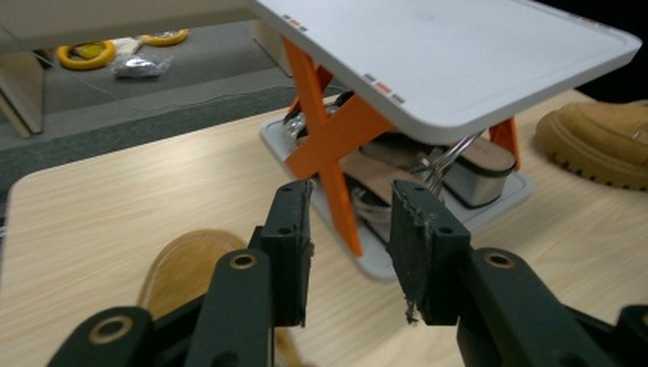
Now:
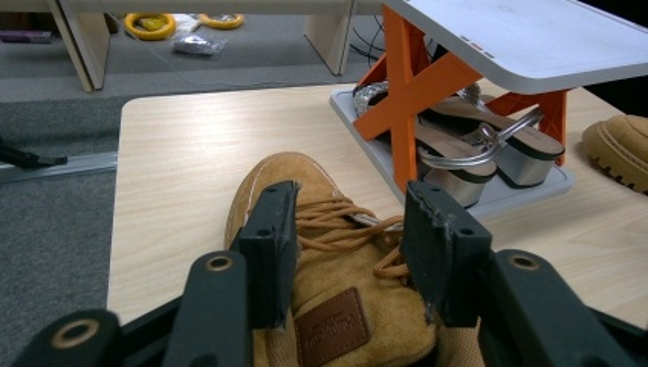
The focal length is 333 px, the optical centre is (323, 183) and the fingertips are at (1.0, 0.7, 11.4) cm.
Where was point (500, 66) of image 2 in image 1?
[410, 114]
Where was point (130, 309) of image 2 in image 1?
out of view
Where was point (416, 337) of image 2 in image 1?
out of view
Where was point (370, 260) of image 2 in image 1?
out of view
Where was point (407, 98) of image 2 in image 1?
[327, 142]
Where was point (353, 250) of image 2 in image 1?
out of view
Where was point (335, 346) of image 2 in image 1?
out of view
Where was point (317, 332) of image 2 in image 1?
out of view
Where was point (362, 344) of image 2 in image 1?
out of view
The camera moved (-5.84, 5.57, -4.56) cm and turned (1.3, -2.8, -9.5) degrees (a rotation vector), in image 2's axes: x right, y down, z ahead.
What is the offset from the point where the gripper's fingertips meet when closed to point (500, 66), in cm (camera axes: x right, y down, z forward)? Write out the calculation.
Same point in image 1: (410, 114)
Lens distortion: small
Without the rotation = (410, 114) rotated by (-1.3, 2.8, 9.5) degrees = (437, 138)
Disparity in y = 138 - 66 = 72 px
Pixels from centre = 138 - 183 = -45 px
Depth = (focal length * move down - pixels from centre * move ahead) / disparity = (333 * 5.57 - (-45) * (-4.56)) / 72 = (1854.81 - 205.2) / 72 = 1649.61 / 72 = 22.9 cm
Right of the camera = (x - centre x) * depth / focal length = (500 - 323) * 22.9 / 333 = 12.2 cm
Down from the camera = (y - centre y) * depth / focal length = (66 - 183) * 22.9 / 333 = -8.0 cm
From the fingertips = (right, down, depth) - fingertips = (12.2, -8.0, 22.9) - (1.0, 0.7, 11.4) = (11.2, -8.7, 11.5) cm
Between the fingers? no
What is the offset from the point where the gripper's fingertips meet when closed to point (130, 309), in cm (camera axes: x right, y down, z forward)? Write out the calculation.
Same point in image 1: out of view, so can't triangulate
Estimated depth: about 24.3 cm
Right of the camera: about -14.3 cm
Down from the camera: about 9.3 cm
From the fingertips = (right, down, depth) - fingertips = (-14.3, 9.3, 24.3) - (1.0, 0.7, 11.4) = (-15.3, 8.6, 12.9) cm
Between the fingers? no
